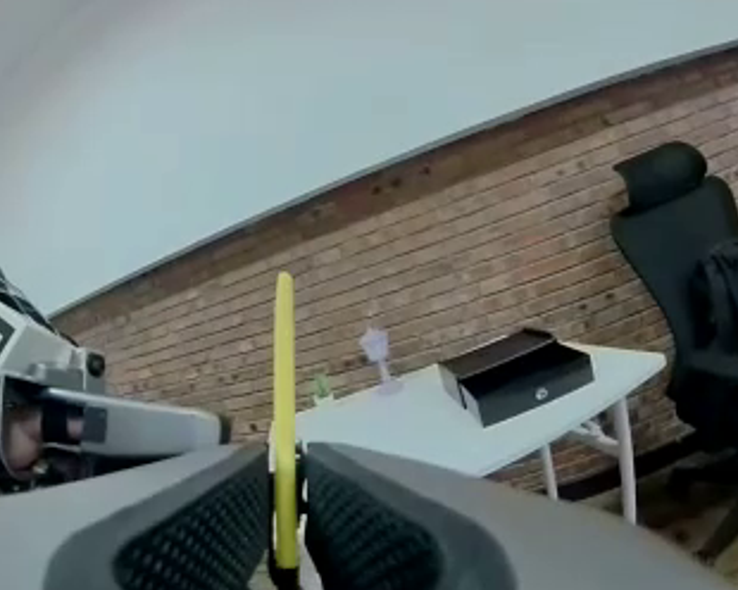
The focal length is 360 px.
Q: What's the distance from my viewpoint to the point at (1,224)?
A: I'd say 137.0 centimetres.
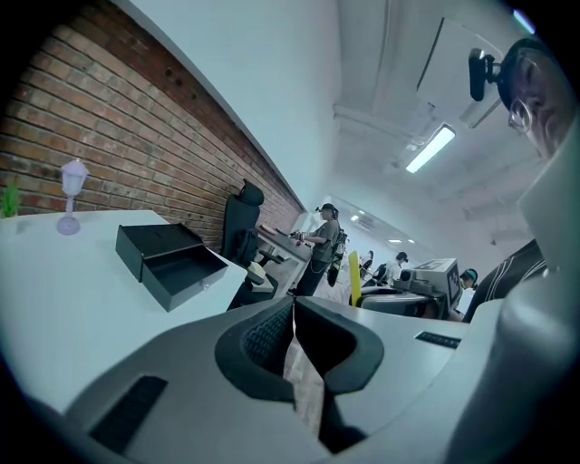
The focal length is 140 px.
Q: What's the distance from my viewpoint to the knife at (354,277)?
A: I'd say 14.9 centimetres.
